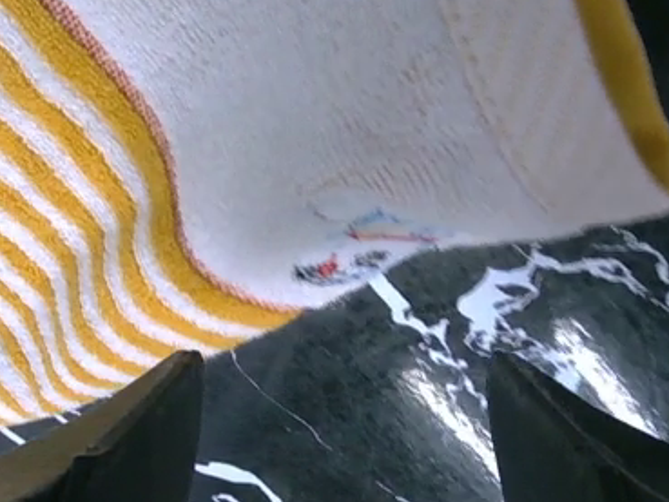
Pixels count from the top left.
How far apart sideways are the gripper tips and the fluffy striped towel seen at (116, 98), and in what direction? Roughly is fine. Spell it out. Five centimetres to the left
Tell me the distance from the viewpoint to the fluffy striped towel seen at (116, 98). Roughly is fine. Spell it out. Fifteen centimetres
